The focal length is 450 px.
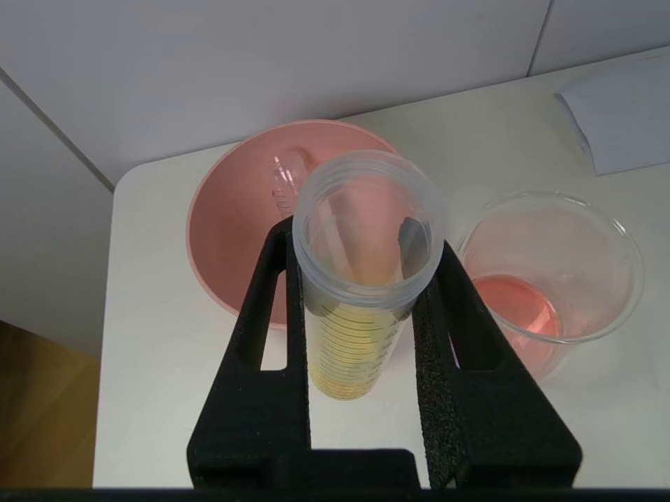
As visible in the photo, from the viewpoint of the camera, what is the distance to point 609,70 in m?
0.389

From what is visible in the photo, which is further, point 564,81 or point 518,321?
point 564,81

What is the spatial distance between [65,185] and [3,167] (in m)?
0.051

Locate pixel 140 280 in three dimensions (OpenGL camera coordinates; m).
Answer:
(-0.158, -0.024, -0.358)

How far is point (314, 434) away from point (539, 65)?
0.357 metres

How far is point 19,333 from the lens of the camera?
1.172 metres

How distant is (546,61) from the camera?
0.394 meters

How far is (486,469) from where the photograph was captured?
6.5 cm

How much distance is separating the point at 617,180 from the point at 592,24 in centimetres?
13.2

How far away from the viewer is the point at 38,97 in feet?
1.059

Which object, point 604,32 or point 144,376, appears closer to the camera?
point 144,376

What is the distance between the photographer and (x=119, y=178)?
0.420 metres

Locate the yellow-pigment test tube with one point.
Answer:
(361,279)

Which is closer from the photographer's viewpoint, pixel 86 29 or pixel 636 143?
pixel 86 29

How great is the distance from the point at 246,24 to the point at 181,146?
0.136 m

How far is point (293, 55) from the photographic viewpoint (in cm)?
33.9

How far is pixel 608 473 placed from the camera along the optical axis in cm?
26.9

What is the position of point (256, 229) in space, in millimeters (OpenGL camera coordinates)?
(-60, 16, -340)
